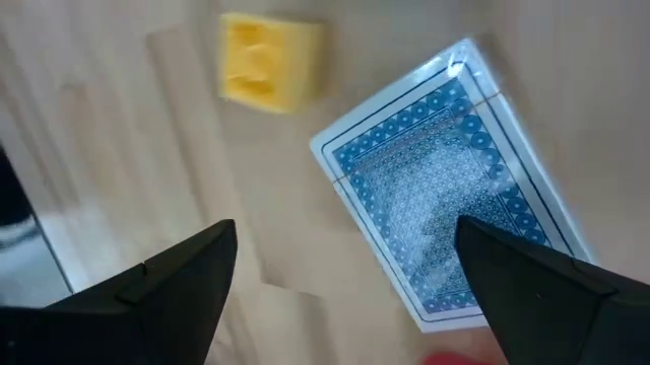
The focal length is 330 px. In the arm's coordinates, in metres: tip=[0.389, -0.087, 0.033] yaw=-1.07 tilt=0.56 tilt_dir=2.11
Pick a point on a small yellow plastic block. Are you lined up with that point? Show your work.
Small yellow plastic block: pixel (269, 61)
Going straight down, the gripper lands at: (388, 203)
Error right in the picture ~ -0.046 m
Error up in the picture ~ 0.053 m
Picture right, in the arm's axes = (cos(yaw), sin(yaw)) = (cos(-1.07), sin(-1.07)) = (0.480, -0.877)
Picture up, in the arm's axes = (-sin(yaw), cos(yaw)) = (0.877, 0.480)
Move = error right * picture right + error up * picture up = -0.046 * (0.480, -0.877) + 0.053 * (0.877, 0.480) = (0.024, 0.066) m
Target = tip + move = (0.389, -0.087) + (0.024, 0.066) = (0.413, -0.021) m
Length of the move = sqrt(0.024**2 + 0.066**2) = 0.070 m
Lined up (within 0.02 m)? 0.070 >= 0.02, so no
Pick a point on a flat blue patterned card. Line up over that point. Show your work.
Flat blue patterned card: pixel (447, 183)
Going straight down, the gripper lands at: (388, 203)
Error right in the picture ~ 0.021 m
Error up in the picture ~ 0.014 m
Picture right, in the arm's axes = (cos(yaw), sin(yaw)) = (cos(-1.07), sin(-1.07)) = (0.480, -0.877)
Picture up, in the arm's axes = (-sin(yaw), cos(yaw)) = (0.877, 0.480)
Move = error right * picture right + error up * picture up = 0.021 * (0.480, -0.877) + 0.014 * (0.877, 0.480) = (0.022, -0.012) m
Target = tip + move = (0.389, -0.087) + (0.022, -0.012) = (0.411, -0.099) m
Length of the move = sqrt(0.022**2 + (-0.012)**2) = 0.025 m
Lined up to begin with (within 0.02 m)? 0.025 >= 0.02, so no
